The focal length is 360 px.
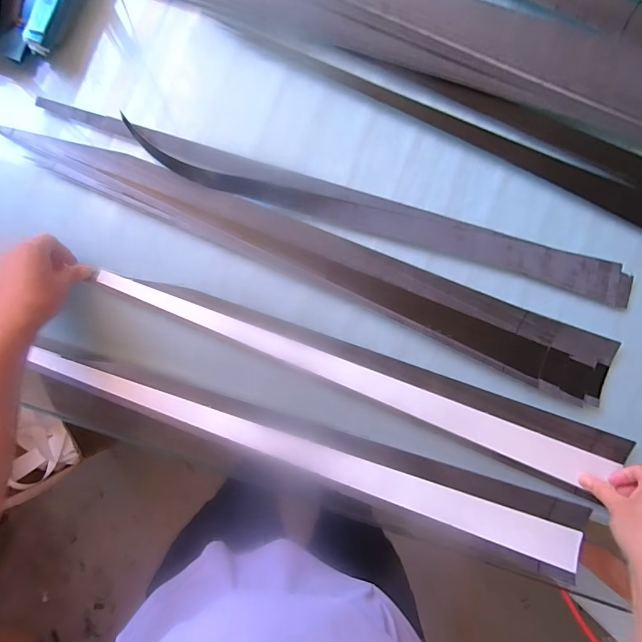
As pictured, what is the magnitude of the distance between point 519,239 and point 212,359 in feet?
1.49

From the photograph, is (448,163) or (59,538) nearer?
(448,163)

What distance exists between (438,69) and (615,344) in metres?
0.46

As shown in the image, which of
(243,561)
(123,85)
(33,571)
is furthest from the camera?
(33,571)

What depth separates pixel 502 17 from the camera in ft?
1.72

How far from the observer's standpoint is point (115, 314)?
0.47 m

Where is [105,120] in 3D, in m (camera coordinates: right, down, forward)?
(-0.298, -0.277, 0.494)

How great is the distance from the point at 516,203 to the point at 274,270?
358 millimetres

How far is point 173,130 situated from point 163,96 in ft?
0.17

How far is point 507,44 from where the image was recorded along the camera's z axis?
51.7 cm

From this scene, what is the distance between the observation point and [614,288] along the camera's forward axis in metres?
0.52

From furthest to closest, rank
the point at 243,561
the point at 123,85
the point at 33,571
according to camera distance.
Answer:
the point at 33,571 > the point at 123,85 > the point at 243,561

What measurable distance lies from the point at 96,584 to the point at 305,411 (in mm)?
1300

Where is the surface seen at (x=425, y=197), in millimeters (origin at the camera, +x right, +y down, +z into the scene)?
(146, -175, 514)

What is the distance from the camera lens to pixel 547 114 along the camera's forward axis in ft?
1.71

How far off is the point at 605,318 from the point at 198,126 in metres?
0.64

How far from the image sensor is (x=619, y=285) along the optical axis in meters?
0.52

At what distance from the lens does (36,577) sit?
1184 mm

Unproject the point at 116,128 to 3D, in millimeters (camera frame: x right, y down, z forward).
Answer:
(-282, -266, 494)

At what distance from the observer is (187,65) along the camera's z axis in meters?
0.50

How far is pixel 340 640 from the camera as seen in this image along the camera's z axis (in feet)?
0.90

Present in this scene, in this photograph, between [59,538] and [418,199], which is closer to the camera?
[418,199]

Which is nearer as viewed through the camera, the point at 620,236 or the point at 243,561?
the point at 243,561
